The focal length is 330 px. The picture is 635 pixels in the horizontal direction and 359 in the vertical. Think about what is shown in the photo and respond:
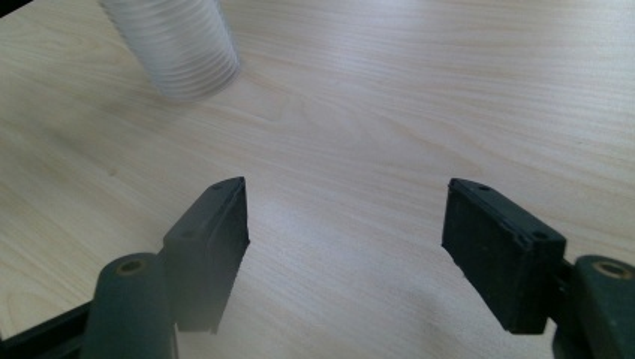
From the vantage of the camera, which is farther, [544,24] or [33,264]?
[544,24]

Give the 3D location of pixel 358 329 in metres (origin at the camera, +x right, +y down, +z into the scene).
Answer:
(0.017, 0.061, 0.131)

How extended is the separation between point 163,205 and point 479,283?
0.167 meters

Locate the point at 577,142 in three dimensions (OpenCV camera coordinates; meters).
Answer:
(0.133, -0.019, 0.165)

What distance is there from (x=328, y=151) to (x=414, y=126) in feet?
0.171

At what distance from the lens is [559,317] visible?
66 mm

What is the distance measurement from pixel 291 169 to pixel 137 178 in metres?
0.100

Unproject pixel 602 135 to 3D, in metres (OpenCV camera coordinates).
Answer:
(0.146, -0.022, 0.165)

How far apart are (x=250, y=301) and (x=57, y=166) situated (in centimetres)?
18.2

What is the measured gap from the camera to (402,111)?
199 mm

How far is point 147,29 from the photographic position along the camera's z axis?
19.9 cm

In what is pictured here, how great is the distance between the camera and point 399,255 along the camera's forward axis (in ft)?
0.481

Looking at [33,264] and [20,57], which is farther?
[20,57]

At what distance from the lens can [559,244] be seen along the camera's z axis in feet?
0.214

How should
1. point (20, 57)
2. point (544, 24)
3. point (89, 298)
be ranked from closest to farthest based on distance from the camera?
point (89, 298) < point (544, 24) < point (20, 57)

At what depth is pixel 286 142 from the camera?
0.200 m

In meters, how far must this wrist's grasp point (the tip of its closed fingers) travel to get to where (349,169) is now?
0.069

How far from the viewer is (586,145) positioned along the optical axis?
0.163m

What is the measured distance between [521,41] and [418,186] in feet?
0.465

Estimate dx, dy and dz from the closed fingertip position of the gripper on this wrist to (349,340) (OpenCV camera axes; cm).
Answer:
(0.4, 5.8, 1.7)

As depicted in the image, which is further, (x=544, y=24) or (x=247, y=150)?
(x=544, y=24)

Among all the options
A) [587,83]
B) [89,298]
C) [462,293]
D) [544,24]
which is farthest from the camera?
[544,24]

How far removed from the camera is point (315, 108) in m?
0.215

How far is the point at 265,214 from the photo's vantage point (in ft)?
0.563

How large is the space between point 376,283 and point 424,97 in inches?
4.78

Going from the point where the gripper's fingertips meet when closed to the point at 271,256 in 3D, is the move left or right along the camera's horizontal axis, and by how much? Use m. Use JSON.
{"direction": "left", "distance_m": 0.031}

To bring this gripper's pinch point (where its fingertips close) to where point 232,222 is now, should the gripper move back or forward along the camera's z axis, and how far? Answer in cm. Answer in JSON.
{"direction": "back", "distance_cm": 2.4}
